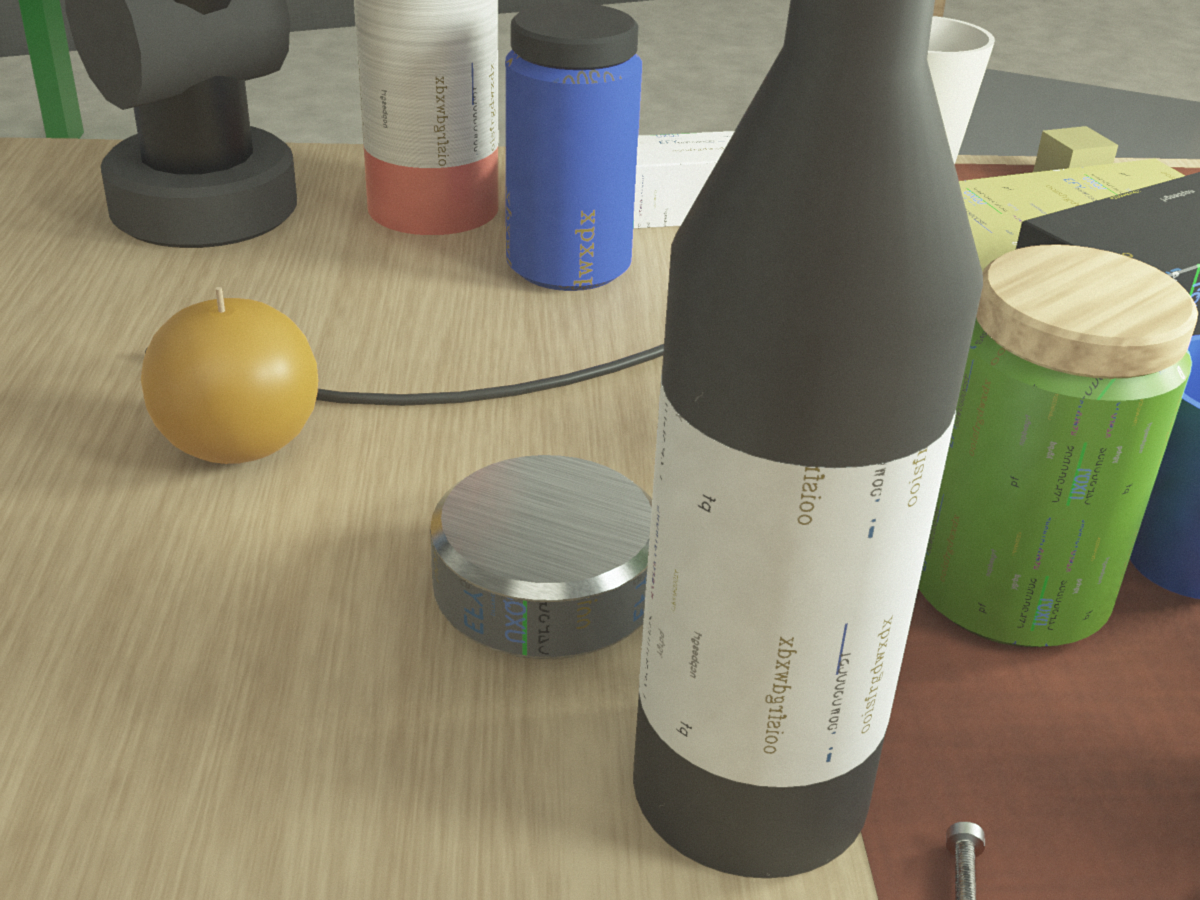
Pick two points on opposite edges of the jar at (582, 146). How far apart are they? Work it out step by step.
Actual size ≈ 6.6 cm
Edges: (506, 146), (637, 146)
Size in the image = 637 − 506 = 131 px
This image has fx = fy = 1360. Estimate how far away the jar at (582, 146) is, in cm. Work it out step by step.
Depth = focal length × actual size / size in the image = 1360 × 6.6 / 131 = 68.5 cm
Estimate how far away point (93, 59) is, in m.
0.711
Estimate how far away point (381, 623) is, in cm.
49.5
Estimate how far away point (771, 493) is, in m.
0.329
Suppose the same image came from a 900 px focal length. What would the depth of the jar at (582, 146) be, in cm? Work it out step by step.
Depth = focal length × actual size / size in the image = 900 × 6.6 / 131 = 45.3 cm
